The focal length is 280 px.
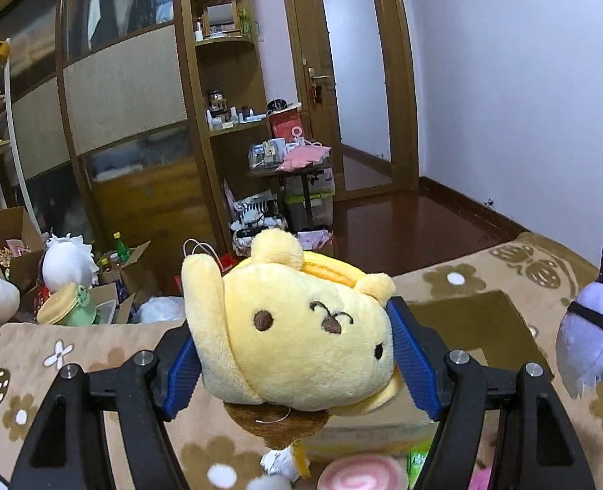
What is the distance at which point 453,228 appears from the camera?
1545 millimetres

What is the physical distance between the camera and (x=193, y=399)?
0.33 metres

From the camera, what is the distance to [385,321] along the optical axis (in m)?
0.10

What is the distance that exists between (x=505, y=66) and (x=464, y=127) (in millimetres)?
544

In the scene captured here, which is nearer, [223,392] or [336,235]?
[223,392]

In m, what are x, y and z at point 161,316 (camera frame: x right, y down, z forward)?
(-0.474, 0.248, 0.847)

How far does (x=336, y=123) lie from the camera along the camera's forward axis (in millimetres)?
1790

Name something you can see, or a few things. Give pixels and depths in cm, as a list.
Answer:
- open cardboard box (478, 331): 30.3 cm
- brown beret (275, 426): 9.2 cm

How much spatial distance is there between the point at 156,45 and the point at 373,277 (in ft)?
4.42

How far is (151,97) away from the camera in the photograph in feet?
3.25

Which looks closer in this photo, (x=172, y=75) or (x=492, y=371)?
(x=492, y=371)

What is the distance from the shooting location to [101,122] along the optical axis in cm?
97.5

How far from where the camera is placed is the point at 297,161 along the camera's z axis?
112.2 cm

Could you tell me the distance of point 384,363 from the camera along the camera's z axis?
0.10m

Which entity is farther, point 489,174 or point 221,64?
point 489,174

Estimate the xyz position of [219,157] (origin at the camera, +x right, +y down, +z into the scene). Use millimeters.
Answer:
(-422, -441, 1345)

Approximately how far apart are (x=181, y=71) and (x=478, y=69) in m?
1.61

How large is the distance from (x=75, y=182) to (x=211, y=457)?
1559 mm
